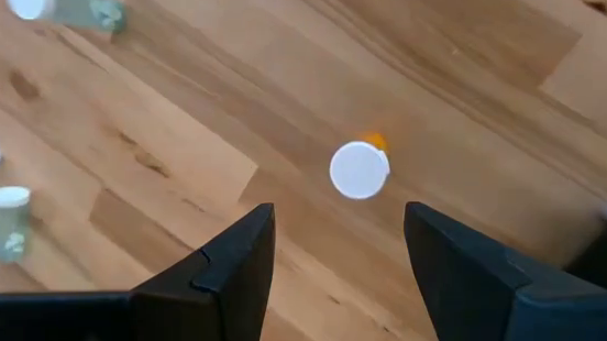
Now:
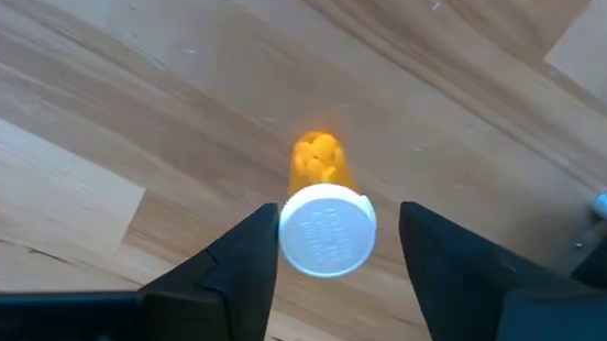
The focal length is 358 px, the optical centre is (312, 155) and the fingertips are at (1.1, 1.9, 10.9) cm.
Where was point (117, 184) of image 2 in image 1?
[240, 158]
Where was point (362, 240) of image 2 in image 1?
[376, 177]
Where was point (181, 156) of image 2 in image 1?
[283, 144]
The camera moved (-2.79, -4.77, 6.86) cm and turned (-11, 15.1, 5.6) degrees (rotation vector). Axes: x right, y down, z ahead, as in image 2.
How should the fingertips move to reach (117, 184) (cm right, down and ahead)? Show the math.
In image 1: (240, 158)
Lens distortion: small
Corrected for the turn = (240, 158) rotated by (11, -15.1, -5.6) degrees = (129, 98)
Disparity in y = 98 − 184 = -86 px
Pixels from centre = 98 − 155 = -57 px
Depth = (focal length × move down − pixels from centre × move ahead) / disparity = (358 × (-4.77) − (-57) × 6.86) / (-86) = (-1707.66 − (-391.02)) / (-86) = -1316.64 / (-86) = 15.3 cm
Right of the camera = (x − centre x) × depth / focal length = (117 − 312) × 15.3 / 358 = -8.3 cm
Down from the camera = (y − centre y) × depth / focal length = (184 − 155) × 15.3 / 358 = 1.2 cm
Offset = (right, down, depth) − fingertips = (-8.3, 1.2, 15.3) − (1.1, 1.9, 10.9) = (-9.4, -0.7, 4.4) cm
Would closing now pinch that exact spot? no
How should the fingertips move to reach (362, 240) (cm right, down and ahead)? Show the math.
In image 1: (376, 177)
Lens distortion: small
Corrected for the turn = (376, 177) rotated by (11, -15.1, -5.6) degrees = (279, 106)
Disparity in y = 106 − 240 = -134 px
Pixels from centre = 106 − 155 = -49 px
Depth = (focal length × move down − pixels from centre × move ahead) / disparity = (358 × (-4.77) − (-49) × 6.86) / (-134) = (-1707.66 − (-336.14)) / (-134) = -1371.52 / (-134) = 10.2 cm
Right of the camera = (x − centre x) × depth / focal length = (362 − 312) × 10.2 / 358 = 1.4 cm
Down from the camera = (y − centre y) × depth / focal length = (240 − 155) × 10.2 / 358 = 2.4 cm
Offset = (right, down, depth) − fingertips = (1.4, 2.4, 10.2) − (1.1, 1.9, 10.9) = (0.3, 0.5, -0.7) cm
Would closing now pinch that exact spot? yes
